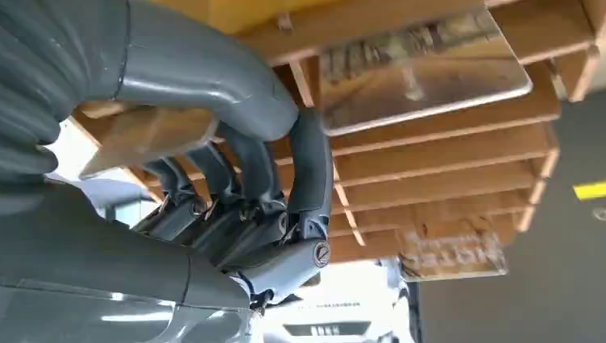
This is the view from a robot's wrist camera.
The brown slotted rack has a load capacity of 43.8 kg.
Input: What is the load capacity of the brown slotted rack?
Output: 43.8 kg
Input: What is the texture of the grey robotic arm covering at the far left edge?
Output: ridged folds
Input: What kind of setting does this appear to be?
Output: an indoor room
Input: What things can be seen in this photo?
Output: A grey robotic hand, a brown slotted rack, some picture cards, and a blurry white machine or robot in the background.
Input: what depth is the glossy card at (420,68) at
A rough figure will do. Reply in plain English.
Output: The camera is 4 inches from the glossy card at (420,68).
